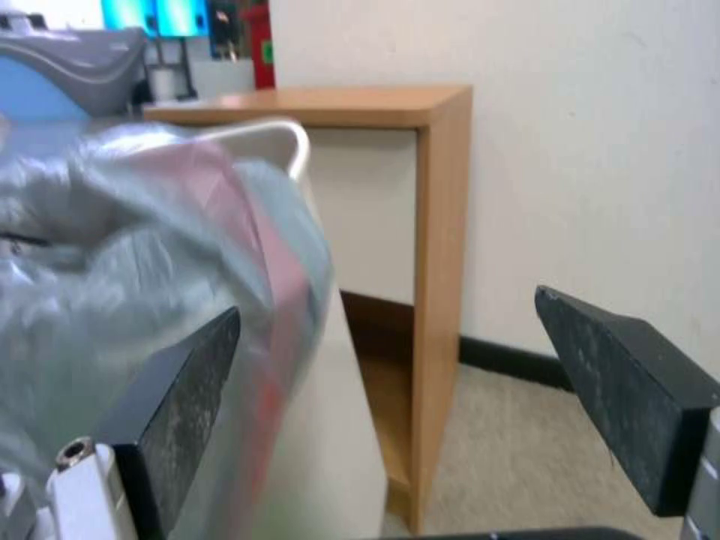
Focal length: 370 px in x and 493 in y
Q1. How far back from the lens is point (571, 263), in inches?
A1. around 28.3 inches

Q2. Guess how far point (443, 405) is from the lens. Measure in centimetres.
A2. around 65.8 centimetres

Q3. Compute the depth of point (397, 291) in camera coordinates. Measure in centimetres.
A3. around 46.0 centimetres

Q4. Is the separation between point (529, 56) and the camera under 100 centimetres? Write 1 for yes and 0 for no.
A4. 1

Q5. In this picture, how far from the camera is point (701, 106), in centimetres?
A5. around 57.2 centimetres

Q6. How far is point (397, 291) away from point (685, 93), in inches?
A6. around 21.1 inches

